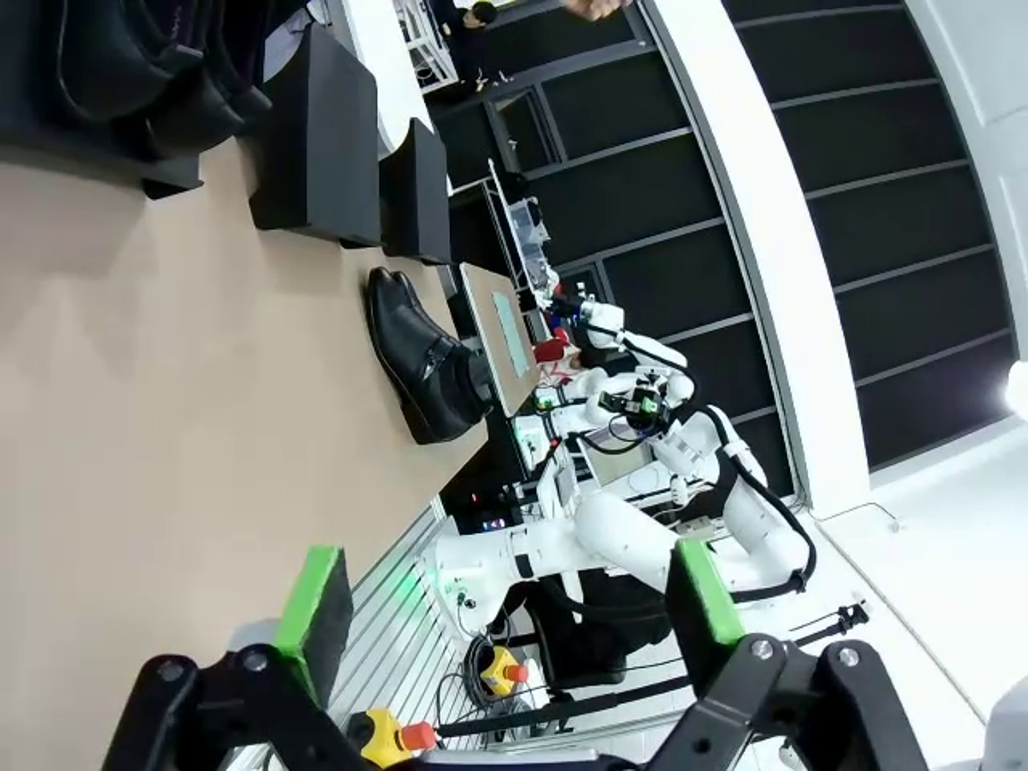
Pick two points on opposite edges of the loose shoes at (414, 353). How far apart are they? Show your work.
Physical size ≈ 11.2 cm
Edges: (383, 367), (454, 336)
Apparent size = sqrt((454 - 383)^2 + (367 - 336)^2) = 77 px
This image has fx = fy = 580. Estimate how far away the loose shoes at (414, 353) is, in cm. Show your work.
Depth = focal length * physical size / apparent size = 580 * 11.2 / 77 = 84.4 cm
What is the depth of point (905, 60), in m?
3.54
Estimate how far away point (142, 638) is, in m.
0.28
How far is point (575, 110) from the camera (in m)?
4.48
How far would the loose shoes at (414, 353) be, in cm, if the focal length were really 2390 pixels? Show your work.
Depth = focal length * physical size / apparent size = 2390 * 11.2 / 77 = 347.6 cm
